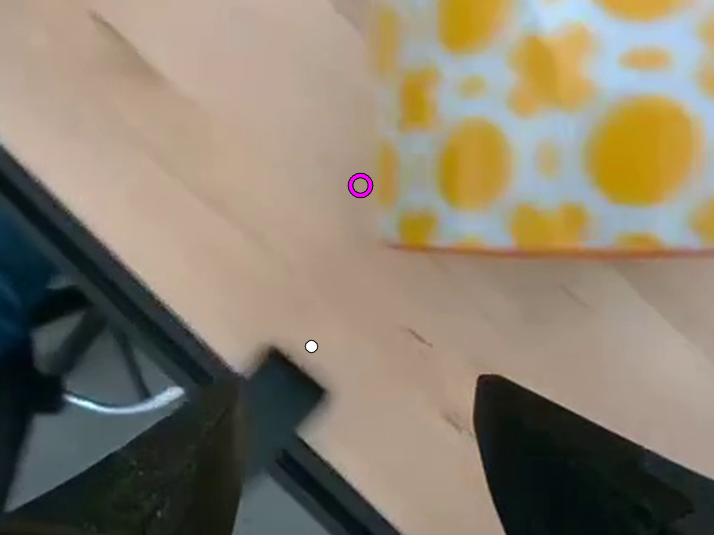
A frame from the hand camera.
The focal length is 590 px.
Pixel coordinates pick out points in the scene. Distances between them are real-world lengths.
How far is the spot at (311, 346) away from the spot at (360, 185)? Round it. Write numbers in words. Five centimetres
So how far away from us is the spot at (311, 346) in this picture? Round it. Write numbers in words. Eighteen centimetres
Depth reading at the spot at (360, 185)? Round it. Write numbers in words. Seventeen centimetres
